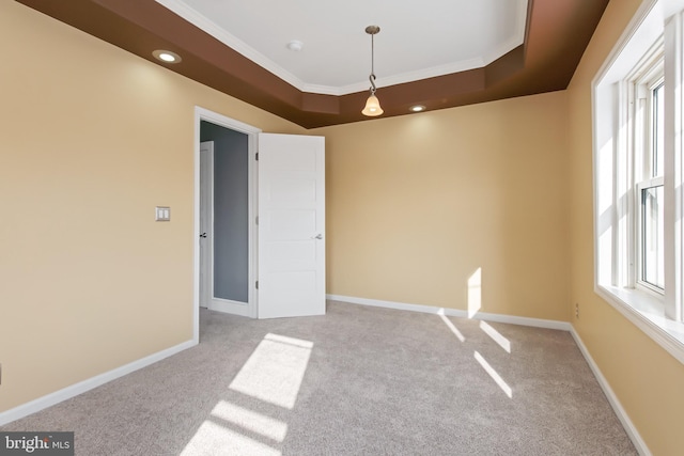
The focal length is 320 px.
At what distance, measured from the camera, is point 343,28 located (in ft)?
8.86

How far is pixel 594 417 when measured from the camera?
73.5 inches

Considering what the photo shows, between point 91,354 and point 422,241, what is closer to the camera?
point 91,354

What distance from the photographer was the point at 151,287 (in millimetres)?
2660

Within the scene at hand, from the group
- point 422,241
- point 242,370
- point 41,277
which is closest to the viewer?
point 41,277

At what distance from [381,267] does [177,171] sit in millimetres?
2654

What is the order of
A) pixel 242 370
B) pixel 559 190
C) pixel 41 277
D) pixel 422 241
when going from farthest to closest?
1. pixel 422 241
2. pixel 559 190
3. pixel 242 370
4. pixel 41 277

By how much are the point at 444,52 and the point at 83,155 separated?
3.14m

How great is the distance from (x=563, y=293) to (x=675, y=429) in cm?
230

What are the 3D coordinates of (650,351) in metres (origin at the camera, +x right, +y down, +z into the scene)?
(1.43, 0.57, 1.49)

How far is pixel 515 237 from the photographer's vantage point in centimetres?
353

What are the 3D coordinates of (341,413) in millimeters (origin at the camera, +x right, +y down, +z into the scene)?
(-3, 1108, 1914)

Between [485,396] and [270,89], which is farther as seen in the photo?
[270,89]

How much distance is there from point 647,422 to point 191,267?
10.7ft

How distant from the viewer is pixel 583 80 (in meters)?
2.64

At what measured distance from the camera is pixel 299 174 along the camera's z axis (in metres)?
3.93

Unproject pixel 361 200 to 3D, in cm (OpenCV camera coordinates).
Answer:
(27, -38, 440)

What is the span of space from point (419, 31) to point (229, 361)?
3200mm

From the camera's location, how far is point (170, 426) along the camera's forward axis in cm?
180

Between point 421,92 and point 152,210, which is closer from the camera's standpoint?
point 152,210

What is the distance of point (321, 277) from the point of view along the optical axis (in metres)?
4.00

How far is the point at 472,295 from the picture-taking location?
3.75m

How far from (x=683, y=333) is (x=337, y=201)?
3.67 metres
